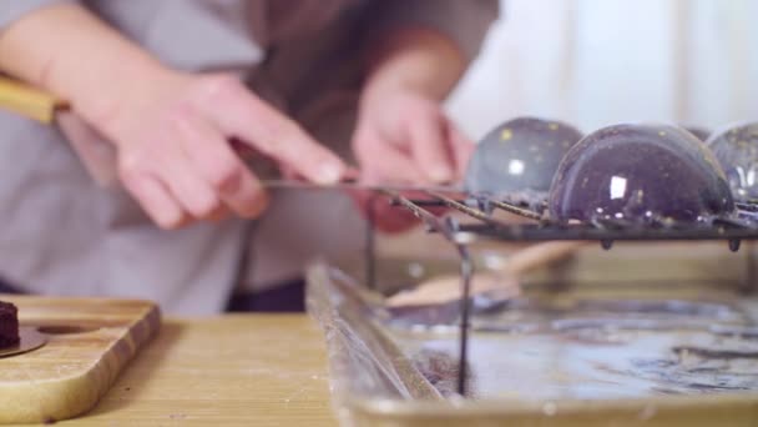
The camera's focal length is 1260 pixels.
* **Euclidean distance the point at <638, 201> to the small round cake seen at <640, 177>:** 0.4 inches
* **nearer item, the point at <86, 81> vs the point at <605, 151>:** the point at <605, 151>
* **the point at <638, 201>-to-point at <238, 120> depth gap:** 8.9 inches
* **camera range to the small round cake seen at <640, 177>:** 20.8 inches
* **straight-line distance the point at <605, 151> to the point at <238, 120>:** 11.1 inches
